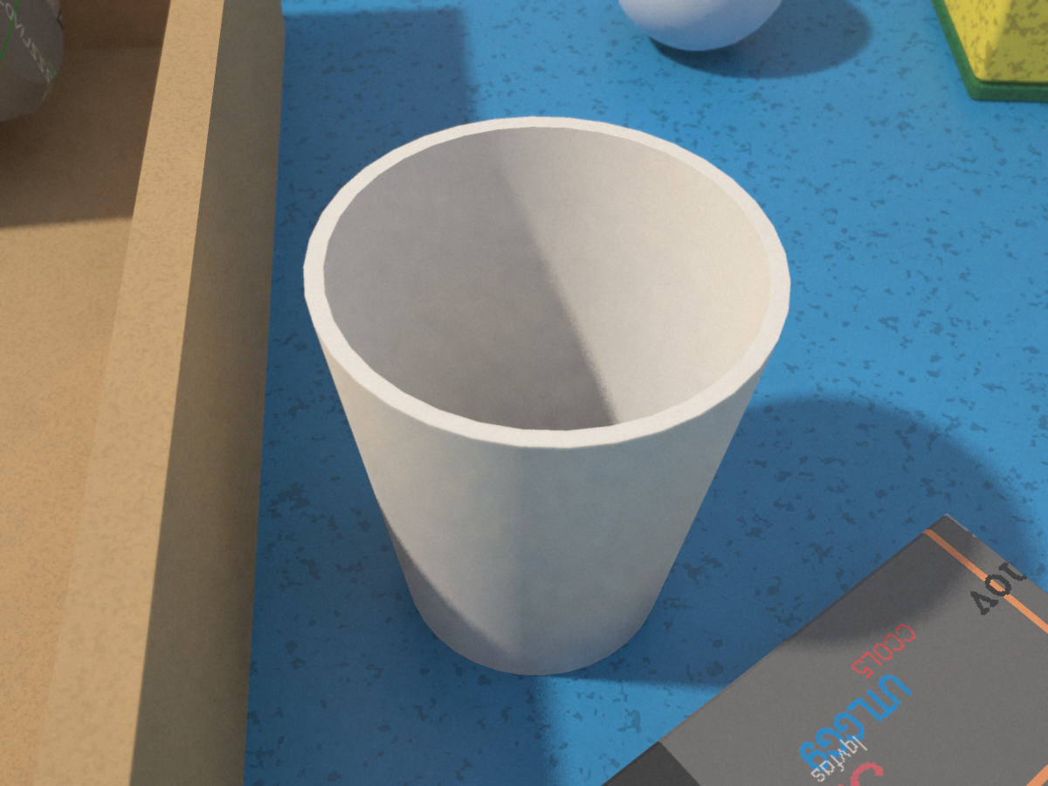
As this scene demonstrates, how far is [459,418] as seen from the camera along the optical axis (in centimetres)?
16.7

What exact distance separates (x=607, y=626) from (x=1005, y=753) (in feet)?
0.232

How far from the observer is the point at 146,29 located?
367 millimetres

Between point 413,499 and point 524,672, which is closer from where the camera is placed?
point 413,499

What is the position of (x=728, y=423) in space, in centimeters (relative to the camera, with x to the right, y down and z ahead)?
(3.1, 0.5, 18.2)

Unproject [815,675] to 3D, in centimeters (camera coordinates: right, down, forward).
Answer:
(5.1, 4.9, 20.9)

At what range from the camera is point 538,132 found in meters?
0.213

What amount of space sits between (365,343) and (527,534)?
0.159 feet

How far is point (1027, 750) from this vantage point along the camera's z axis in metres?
0.200

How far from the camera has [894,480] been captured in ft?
0.879

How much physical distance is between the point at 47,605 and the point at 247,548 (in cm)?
4.1

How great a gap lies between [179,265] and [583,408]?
0.296ft

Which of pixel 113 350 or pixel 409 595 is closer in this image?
pixel 113 350

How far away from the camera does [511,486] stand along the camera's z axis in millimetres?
173

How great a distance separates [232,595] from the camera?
0.220 meters

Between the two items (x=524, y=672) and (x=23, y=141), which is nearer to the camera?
(x=524, y=672)

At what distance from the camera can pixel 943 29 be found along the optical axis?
0.389 meters
